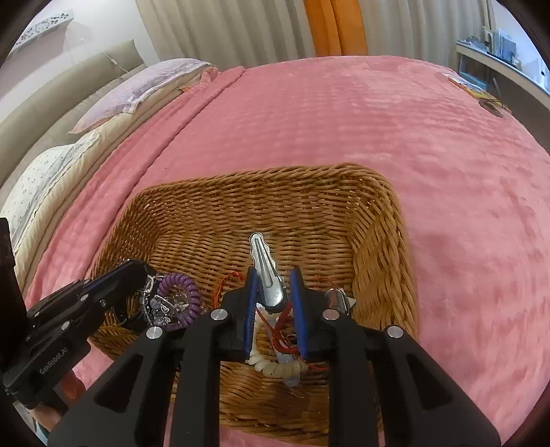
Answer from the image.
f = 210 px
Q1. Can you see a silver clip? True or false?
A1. True.

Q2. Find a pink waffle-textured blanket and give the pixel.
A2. 344,113

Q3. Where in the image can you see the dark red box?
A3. I can't tell, because I don't see any dark red box.

